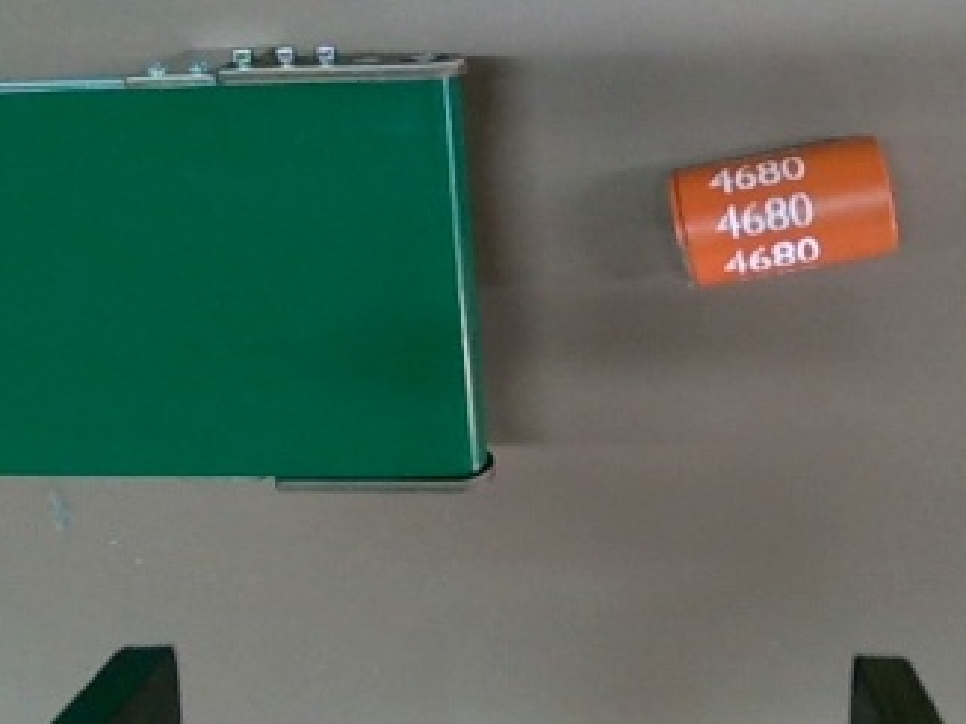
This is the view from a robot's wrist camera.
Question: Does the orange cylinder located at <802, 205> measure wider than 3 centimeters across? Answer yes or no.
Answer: Yes.

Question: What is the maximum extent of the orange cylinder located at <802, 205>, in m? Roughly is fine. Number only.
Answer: 0.08

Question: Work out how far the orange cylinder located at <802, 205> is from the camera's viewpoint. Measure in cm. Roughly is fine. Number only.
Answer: 42

